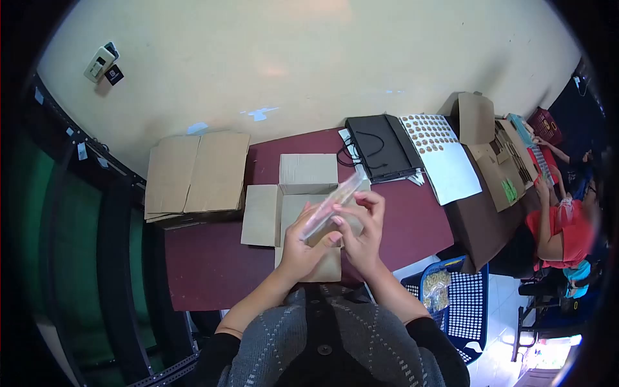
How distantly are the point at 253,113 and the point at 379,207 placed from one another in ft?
1.949

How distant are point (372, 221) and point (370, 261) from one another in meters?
0.073

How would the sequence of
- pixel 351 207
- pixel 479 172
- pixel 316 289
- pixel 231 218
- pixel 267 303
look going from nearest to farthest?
pixel 351 207 < pixel 267 303 < pixel 316 289 < pixel 231 218 < pixel 479 172

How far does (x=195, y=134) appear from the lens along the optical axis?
626 millimetres

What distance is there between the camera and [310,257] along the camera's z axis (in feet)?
0.950

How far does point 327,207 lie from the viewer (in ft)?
0.949

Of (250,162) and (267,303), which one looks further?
(250,162)

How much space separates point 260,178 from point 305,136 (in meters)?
0.260

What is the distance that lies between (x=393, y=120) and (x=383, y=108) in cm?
7.5

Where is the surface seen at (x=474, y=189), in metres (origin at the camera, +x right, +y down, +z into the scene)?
(0.774, -0.034, 0.709)

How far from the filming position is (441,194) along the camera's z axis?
2.334 feet

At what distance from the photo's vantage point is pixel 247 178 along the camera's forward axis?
78.6 centimetres

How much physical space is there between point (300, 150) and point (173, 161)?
50.5 cm

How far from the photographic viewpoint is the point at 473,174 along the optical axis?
744 millimetres

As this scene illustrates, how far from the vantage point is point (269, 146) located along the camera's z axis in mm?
805

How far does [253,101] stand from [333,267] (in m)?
0.627

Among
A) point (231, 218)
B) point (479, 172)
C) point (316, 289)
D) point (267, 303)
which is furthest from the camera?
point (479, 172)

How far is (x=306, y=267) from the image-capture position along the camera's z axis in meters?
0.294

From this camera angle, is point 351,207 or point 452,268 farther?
point 452,268

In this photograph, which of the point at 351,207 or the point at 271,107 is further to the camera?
the point at 271,107

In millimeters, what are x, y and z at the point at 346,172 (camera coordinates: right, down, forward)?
(137, -98, 785)

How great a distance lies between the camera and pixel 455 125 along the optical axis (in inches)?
33.92

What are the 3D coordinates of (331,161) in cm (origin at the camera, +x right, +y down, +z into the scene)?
(6.2, -11.6, 65.2)
